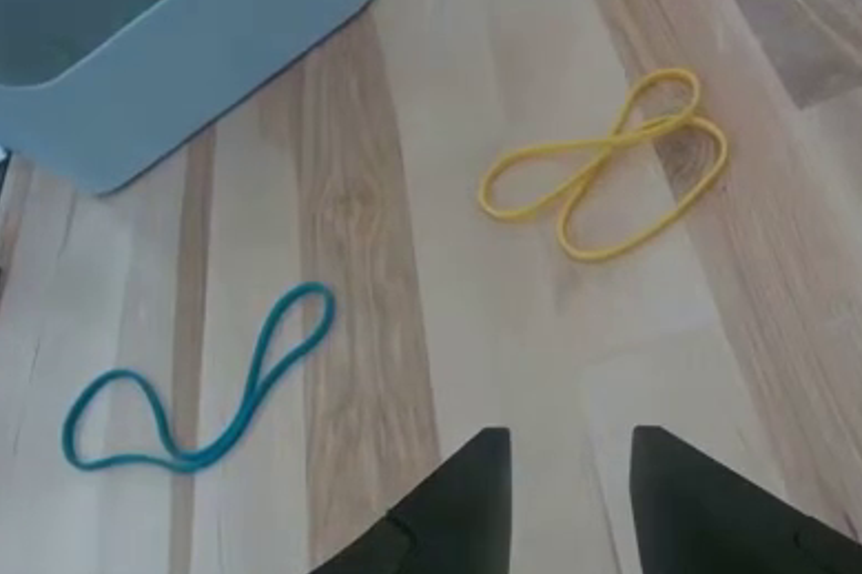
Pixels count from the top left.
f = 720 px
Measured sideways from the fingers, the position of the pale grey bin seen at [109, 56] is 17.0 cm to the left.
In the pointing direction, the distance still to close between the jaws and the pale grey bin is 21.0 cm.
Looking through the wrist camera, the vertical separation between the gripper's forward line and the pale grey bin is 5.9 cm up.
